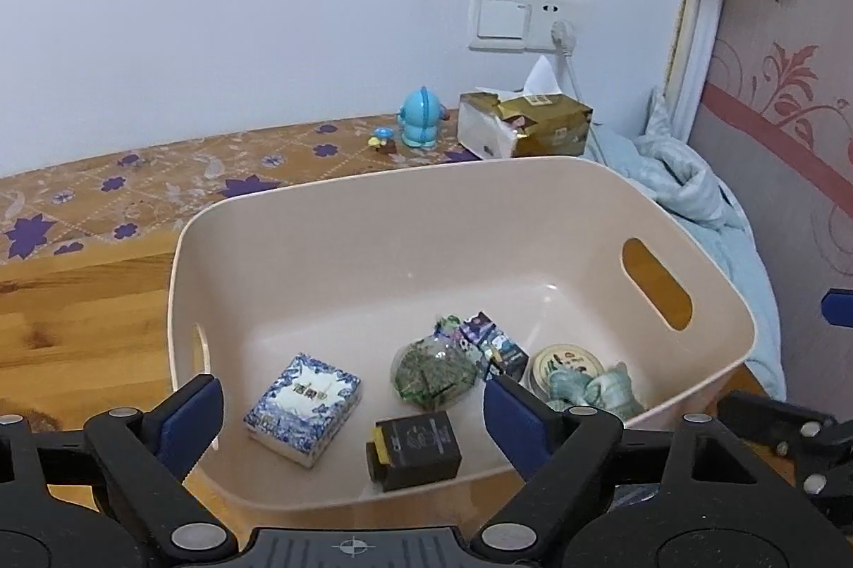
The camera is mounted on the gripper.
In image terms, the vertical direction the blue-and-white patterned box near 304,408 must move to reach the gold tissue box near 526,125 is up.
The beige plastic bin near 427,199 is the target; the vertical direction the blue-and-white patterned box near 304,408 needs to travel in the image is up.
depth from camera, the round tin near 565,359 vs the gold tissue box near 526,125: closer
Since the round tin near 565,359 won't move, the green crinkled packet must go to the right in the image to meet it.
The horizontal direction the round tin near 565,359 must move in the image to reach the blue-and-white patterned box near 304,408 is left.
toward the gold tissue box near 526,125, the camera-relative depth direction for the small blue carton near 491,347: farther
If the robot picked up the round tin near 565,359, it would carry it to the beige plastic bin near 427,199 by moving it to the left in the frame.
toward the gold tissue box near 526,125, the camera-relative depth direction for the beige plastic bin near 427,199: farther
